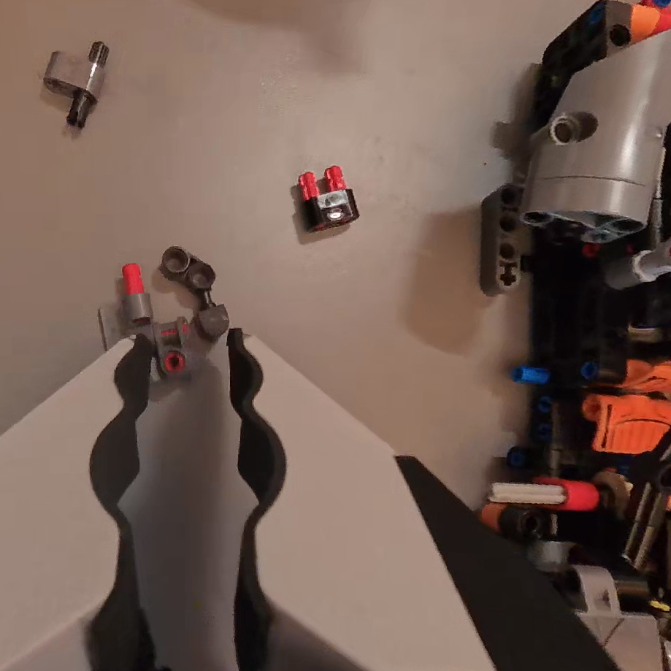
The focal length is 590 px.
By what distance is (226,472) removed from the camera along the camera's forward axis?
0.159 m

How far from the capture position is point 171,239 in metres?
0.164

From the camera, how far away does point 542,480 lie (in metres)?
0.170

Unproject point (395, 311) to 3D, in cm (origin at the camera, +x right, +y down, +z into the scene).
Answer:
(1.5, -0.6, 18.3)

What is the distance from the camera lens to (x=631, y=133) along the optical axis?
6.11 inches

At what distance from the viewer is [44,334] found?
0.147 metres

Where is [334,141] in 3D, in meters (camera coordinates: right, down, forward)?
(-0.003, -0.056, 0.185)

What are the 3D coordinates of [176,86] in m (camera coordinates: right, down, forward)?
(-0.047, -0.071, 0.171)

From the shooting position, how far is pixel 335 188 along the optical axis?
0.578 ft

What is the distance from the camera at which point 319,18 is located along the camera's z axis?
19.0cm

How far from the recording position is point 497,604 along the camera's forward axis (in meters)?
0.075

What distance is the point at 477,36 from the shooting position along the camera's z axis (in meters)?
0.206

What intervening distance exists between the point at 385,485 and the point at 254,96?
13.1 cm
